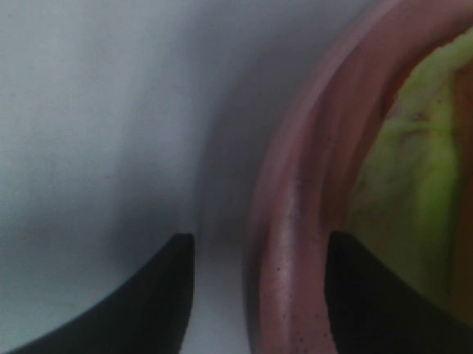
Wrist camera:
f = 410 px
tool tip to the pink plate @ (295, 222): 0.02 metres
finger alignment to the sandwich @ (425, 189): 0.05 metres right, 0.02 metres up
